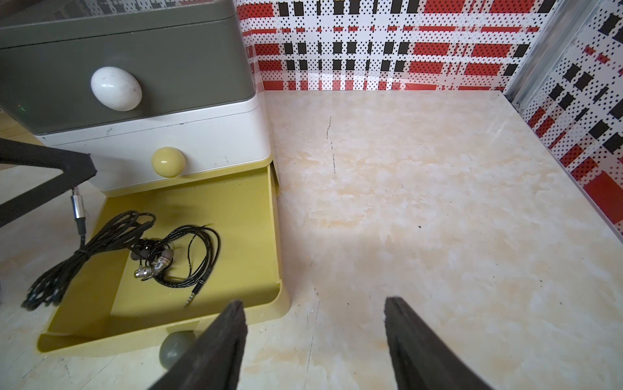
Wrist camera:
Does the grey knob at (177, 344) lie beyond 8.6 centimeters of the camera? Return JSON.

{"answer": true}

What is the distance between the camera and the spot at (186, 305)? (Unit: cm) Return JSON.

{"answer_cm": 23.9}

Estimate the real-world distance between the spot at (532, 92) and the grey knob at (177, 344). (Unit: cm) Return JSON.

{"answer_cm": 71.1}

What's the distance between the spot at (186, 305) and the spot at (409, 108)? (Unit: cm) Return JSON.

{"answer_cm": 48.0}

The spot at (538, 302) closer than the spot at (409, 108)? Return JSON.

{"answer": true}

I need to know which is nearer the camera, the spot at (147, 324) or the spot at (532, 92). Return JSON.

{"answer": "spot at (147, 324)"}

